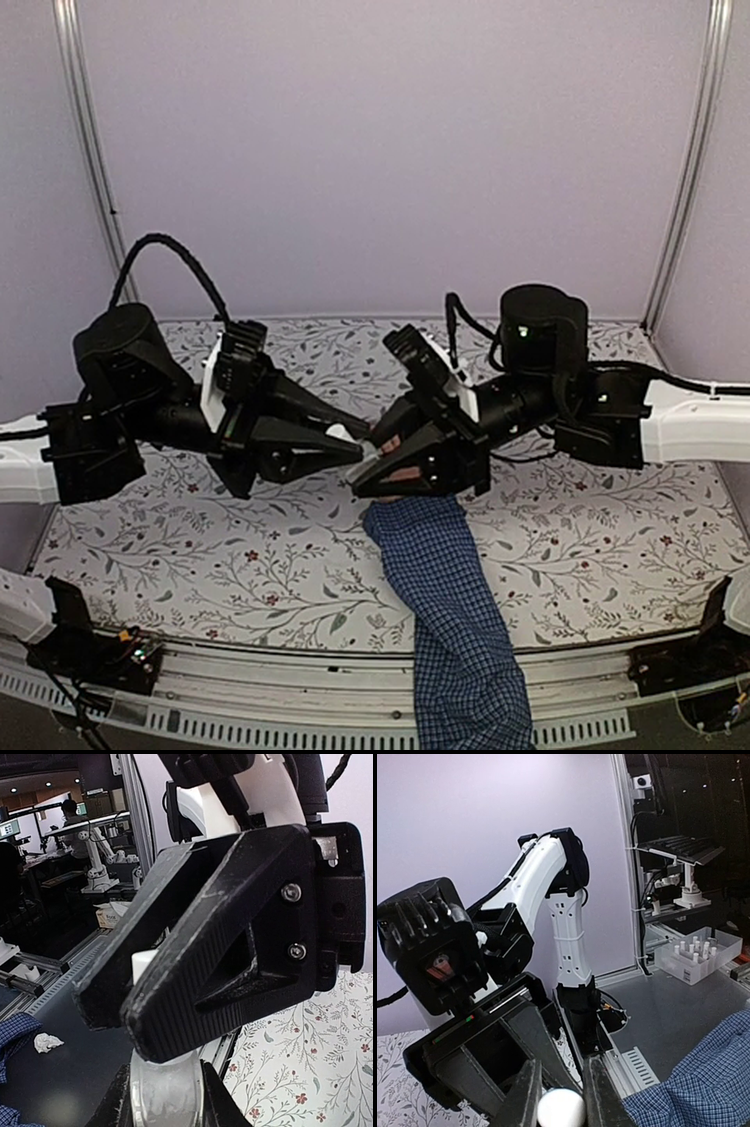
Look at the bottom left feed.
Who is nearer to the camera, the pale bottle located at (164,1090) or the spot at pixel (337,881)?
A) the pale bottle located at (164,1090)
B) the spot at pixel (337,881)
A) the pale bottle located at (164,1090)
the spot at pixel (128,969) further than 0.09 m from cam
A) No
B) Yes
A) No
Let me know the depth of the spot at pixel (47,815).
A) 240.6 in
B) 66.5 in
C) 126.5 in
C) 126.5 in
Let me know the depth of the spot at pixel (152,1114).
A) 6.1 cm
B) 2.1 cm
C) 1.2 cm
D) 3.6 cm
A) 6.1 cm
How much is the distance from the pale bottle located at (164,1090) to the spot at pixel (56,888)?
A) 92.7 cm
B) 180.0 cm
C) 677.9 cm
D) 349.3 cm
D) 349.3 cm
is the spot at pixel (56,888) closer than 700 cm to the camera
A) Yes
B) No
A) Yes
